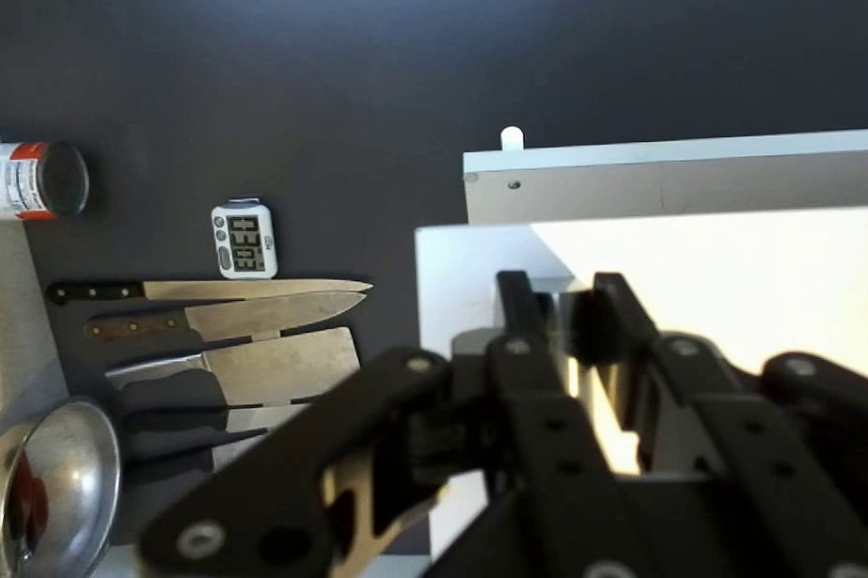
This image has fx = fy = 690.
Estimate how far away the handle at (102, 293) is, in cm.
80.3
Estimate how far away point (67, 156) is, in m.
0.666
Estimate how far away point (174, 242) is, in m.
0.755
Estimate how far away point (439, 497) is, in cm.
12.2
